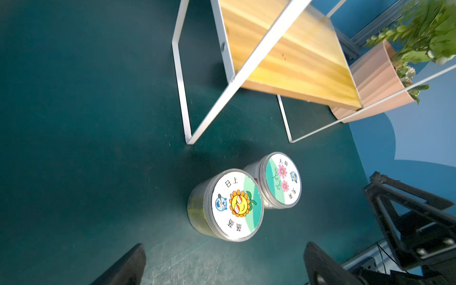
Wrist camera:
How far sideways must you move the gripper to be aligned with the sunflower lid @ (236, 198)? Report lengths in centimeters.
Answer:
right 1.4 cm
How far does the hand need to go straight ahead to be even with the sunflower lid @ (236, 198)?
A) 8.7 cm B) 5.5 cm
Answer:
A
